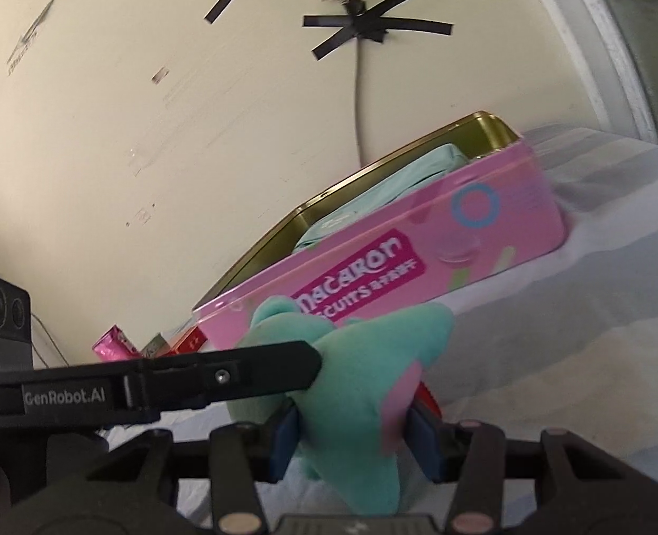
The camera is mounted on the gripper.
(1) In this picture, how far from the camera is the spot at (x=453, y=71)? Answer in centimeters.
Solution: roughly 49.6 centimeters
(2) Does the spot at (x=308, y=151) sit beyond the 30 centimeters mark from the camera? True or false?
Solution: true
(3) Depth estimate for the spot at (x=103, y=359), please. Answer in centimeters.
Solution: roughly 48.6 centimeters
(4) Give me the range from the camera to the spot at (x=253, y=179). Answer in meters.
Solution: roughly 0.617 meters
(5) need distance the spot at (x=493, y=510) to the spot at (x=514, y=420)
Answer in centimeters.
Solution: roughly 10.1 centimeters
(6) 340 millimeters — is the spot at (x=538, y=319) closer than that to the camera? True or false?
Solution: true
